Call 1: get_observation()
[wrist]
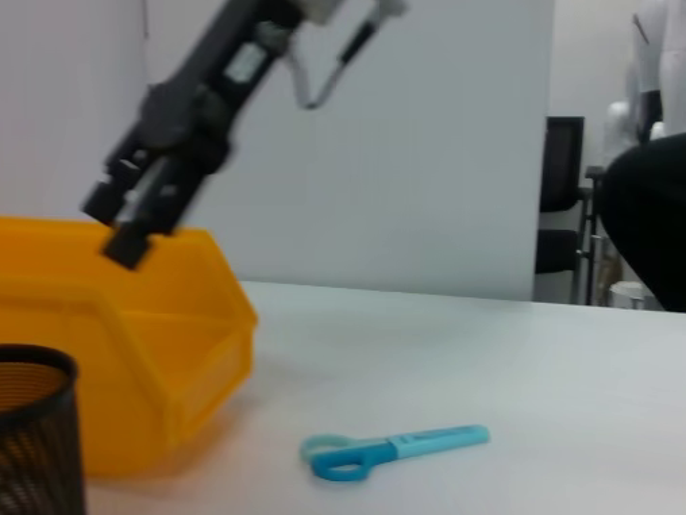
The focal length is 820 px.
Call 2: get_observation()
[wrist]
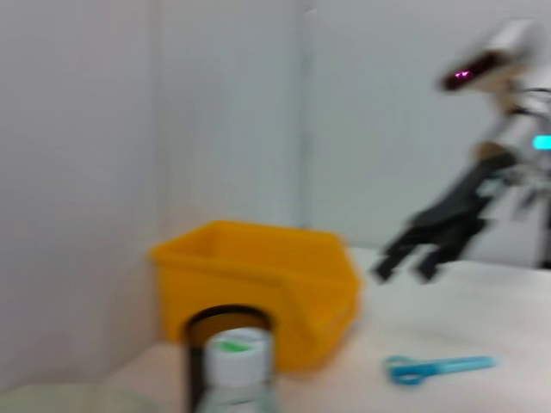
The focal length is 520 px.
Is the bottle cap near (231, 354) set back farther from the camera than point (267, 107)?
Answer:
No
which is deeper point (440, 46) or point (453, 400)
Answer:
Point (440, 46)
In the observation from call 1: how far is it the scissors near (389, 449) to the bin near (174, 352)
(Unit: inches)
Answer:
About 6.5 in
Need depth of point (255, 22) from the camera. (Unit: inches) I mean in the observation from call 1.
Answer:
About 18.0 in
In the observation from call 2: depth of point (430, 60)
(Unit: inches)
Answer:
About 33.1 in
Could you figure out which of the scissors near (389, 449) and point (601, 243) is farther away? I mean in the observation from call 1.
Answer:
Point (601, 243)
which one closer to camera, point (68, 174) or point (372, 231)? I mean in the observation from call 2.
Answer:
Point (68, 174)
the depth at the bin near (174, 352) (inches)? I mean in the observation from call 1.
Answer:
About 21.9 in
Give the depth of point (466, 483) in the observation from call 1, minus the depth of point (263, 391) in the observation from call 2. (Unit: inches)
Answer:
7.2 in
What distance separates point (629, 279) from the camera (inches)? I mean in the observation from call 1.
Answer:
About 90.8 in
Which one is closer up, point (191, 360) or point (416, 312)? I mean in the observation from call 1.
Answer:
Point (191, 360)
